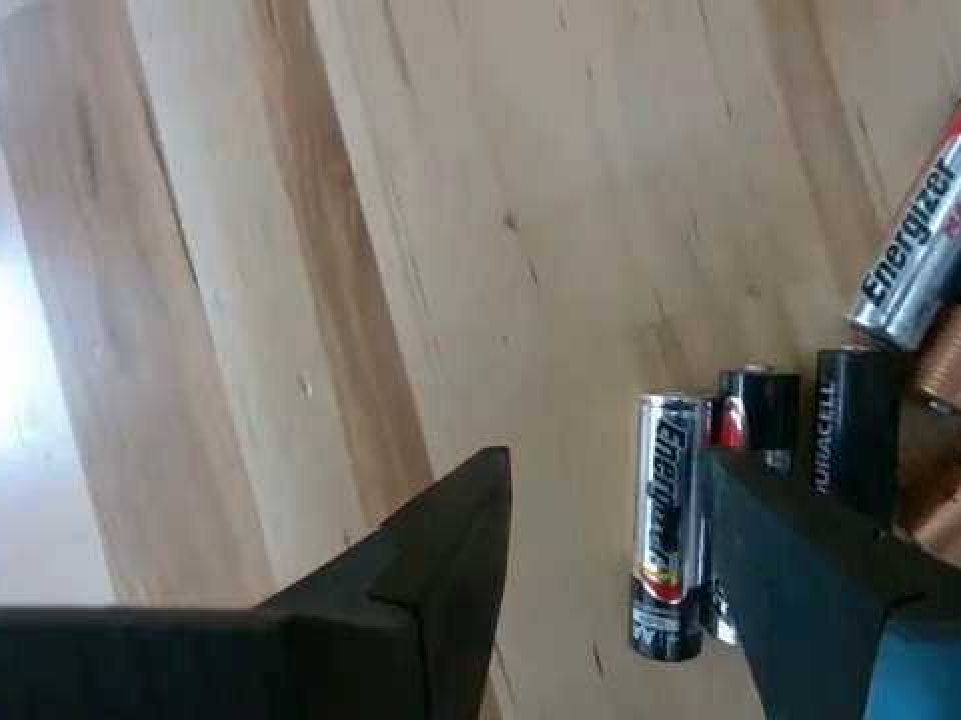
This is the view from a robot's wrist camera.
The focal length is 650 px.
Operator: In the wrist camera image, what side-to-side and up-down translation aligns the tool tip with the silvery-grey battery seen at column 959, row 191?
Robot: Go 6 centimetres right and 5 centimetres up.
Operator: In the wrist camera image, what side-to-side and up-down translation aligns the tool tip with the dark battery seen at column 857, row 371?
Robot: Go 4 centimetres right and 2 centimetres up.
Operator: Please report the distance between the lens and the silvery-grey battery seen at column 959, row 191.
Robot: That's 11 centimetres.
